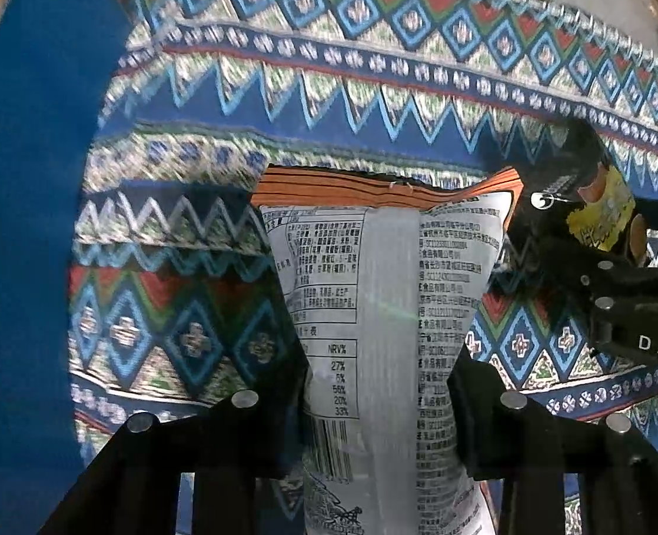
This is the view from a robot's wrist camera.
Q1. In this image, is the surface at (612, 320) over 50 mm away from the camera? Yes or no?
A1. yes

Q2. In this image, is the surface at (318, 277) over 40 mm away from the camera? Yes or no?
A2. yes

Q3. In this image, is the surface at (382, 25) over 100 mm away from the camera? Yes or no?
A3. yes

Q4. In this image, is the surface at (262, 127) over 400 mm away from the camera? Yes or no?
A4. no

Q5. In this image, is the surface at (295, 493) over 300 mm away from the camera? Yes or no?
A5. no

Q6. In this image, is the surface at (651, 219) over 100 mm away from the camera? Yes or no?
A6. yes

